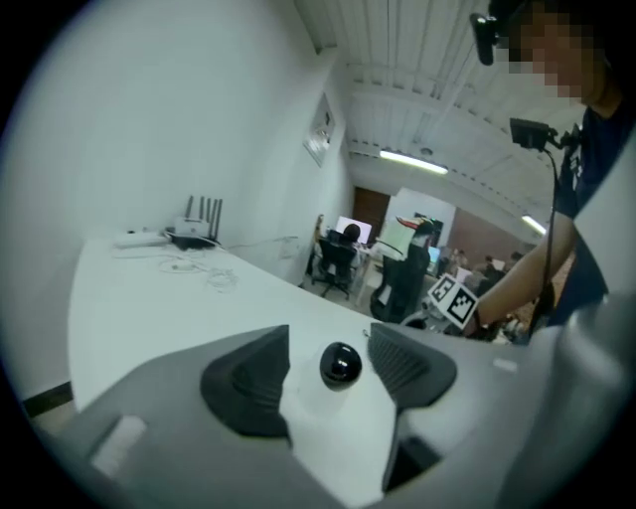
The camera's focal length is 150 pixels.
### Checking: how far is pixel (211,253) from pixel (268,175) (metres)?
~0.782m

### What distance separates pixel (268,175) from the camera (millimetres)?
~1045mm

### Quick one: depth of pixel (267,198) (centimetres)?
~107.2cm

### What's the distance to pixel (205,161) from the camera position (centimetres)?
~61.5cm

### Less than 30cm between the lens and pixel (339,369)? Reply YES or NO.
YES

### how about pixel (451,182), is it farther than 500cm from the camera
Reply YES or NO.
NO

